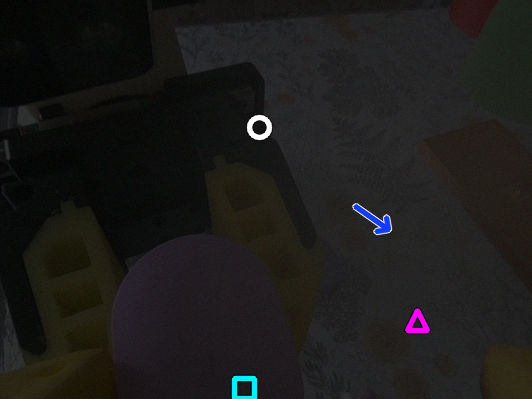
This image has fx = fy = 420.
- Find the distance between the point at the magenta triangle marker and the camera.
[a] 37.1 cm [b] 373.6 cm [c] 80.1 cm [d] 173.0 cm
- a
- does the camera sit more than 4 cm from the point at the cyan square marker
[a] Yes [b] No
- a
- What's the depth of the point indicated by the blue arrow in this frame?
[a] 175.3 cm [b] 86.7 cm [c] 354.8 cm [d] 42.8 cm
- d
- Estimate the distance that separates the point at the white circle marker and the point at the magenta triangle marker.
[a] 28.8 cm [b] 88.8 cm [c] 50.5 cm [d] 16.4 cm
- a
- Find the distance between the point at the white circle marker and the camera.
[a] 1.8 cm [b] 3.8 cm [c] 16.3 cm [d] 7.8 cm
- c
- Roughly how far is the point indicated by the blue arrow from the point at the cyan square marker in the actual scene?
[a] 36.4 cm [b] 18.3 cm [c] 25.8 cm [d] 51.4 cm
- a
